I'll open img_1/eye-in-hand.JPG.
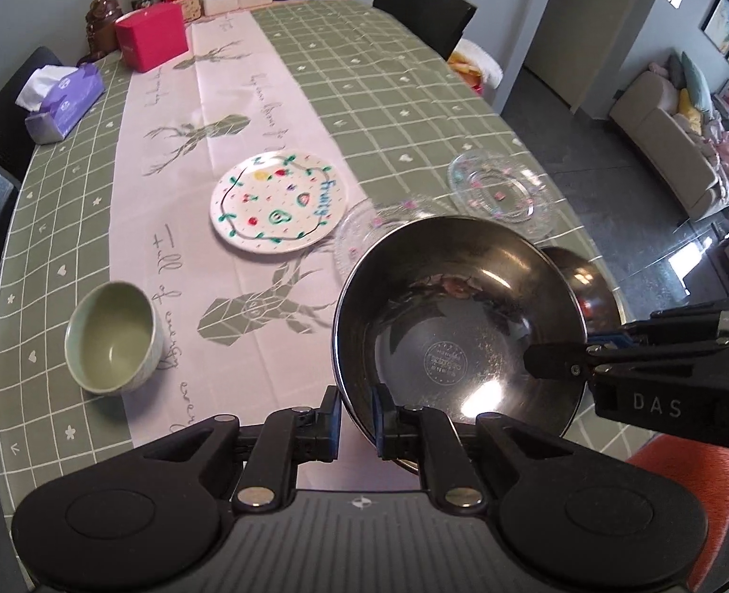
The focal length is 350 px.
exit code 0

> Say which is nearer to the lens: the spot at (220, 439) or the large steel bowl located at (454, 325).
The spot at (220, 439)
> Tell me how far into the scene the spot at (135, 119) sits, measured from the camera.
About 42.7 centimetres
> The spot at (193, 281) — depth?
About 31.6 centimetres
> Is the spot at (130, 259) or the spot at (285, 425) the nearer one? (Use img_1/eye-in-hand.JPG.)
The spot at (285, 425)
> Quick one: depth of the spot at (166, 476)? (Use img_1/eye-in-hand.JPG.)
About 5.8 centimetres
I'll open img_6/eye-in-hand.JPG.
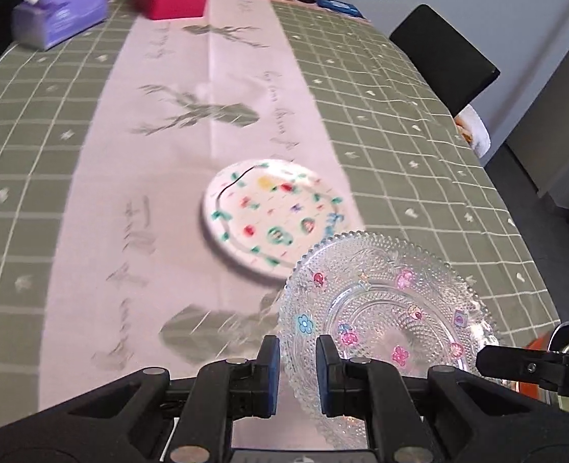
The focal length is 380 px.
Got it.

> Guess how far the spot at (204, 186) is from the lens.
About 36.9 centimetres
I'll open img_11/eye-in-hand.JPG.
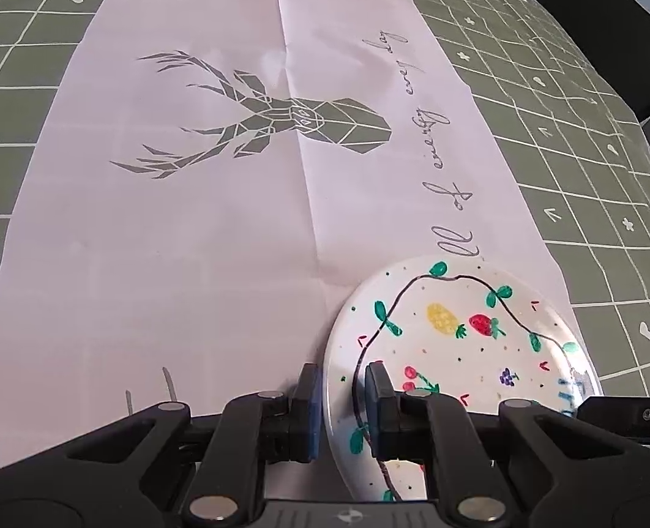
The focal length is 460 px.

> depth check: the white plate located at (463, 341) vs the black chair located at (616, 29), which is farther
The black chair
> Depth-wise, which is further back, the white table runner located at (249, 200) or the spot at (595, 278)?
The spot at (595, 278)
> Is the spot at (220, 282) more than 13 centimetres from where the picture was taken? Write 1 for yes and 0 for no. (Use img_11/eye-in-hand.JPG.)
1
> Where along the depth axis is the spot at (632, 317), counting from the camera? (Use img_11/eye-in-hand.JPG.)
About 25.9 centimetres
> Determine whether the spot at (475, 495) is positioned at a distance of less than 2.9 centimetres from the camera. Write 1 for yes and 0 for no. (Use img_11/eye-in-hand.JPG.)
0
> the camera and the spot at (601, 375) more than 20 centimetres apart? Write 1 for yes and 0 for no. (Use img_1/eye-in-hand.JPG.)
0
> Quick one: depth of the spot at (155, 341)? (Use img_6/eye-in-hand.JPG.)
About 25.8 centimetres
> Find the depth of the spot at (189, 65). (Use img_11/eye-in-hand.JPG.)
About 25.7 centimetres
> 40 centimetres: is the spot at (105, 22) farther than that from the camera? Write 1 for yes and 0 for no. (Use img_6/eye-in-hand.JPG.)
1
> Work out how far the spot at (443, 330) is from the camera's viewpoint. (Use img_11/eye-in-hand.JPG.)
About 19.5 centimetres
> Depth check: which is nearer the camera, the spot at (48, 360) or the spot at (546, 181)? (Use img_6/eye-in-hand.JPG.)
The spot at (48, 360)
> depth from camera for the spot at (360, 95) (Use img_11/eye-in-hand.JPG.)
About 28.8 centimetres
